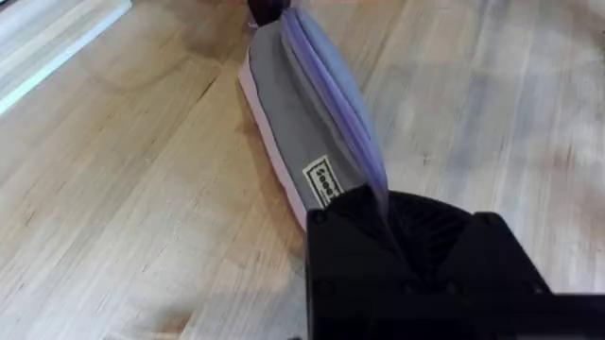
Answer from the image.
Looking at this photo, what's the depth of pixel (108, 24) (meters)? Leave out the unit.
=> 0.348
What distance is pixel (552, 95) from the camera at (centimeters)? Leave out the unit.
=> 35.1
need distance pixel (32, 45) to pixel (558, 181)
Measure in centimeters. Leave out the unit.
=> 49.5
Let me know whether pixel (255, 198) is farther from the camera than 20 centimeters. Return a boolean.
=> true
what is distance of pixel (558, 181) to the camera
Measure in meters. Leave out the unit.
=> 0.311
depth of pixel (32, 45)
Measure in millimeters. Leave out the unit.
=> 316
